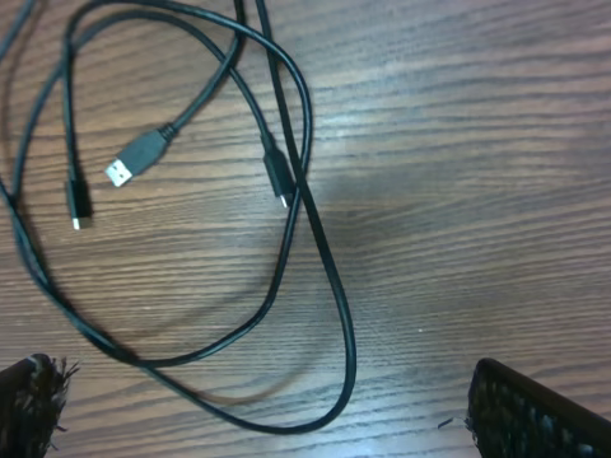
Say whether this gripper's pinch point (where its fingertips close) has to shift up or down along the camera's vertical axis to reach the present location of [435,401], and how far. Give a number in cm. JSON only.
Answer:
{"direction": "down", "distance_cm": 6.1}

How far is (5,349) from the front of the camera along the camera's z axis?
0.257 m

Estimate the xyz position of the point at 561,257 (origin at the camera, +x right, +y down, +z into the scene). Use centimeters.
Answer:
(13.0, 1.4, 22.0)

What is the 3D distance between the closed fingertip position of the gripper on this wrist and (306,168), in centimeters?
14.5

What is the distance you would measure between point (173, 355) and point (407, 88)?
0.663 ft

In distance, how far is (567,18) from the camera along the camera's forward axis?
205 mm

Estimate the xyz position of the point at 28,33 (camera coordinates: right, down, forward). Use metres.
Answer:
(-0.164, -0.116, 0.229)

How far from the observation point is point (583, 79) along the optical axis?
208 mm

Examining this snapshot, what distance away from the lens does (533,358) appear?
0.747ft

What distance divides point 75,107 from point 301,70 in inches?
5.28

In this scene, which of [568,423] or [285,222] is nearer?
[568,423]

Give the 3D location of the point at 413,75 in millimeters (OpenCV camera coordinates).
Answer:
(54, -78, 214)

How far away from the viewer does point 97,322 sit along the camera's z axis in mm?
249

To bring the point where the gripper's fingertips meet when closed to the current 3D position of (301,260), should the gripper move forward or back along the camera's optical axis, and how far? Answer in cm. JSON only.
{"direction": "forward", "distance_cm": 13.7}

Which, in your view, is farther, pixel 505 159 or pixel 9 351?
pixel 9 351

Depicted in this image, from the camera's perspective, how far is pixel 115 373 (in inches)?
9.91

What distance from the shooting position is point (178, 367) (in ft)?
0.812

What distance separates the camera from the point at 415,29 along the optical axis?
21.1cm

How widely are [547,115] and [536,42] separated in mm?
35

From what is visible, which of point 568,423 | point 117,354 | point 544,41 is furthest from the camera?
point 117,354

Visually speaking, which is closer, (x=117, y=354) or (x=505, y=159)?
(x=505, y=159)

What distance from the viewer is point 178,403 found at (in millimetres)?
251

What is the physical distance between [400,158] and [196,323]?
14.9cm

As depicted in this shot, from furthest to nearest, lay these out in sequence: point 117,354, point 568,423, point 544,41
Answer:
point 117,354
point 544,41
point 568,423

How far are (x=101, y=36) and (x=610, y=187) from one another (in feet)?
0.921

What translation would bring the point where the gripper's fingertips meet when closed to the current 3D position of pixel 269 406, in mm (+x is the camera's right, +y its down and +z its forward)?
(-14, 71, 151)

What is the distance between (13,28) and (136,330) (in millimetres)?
193
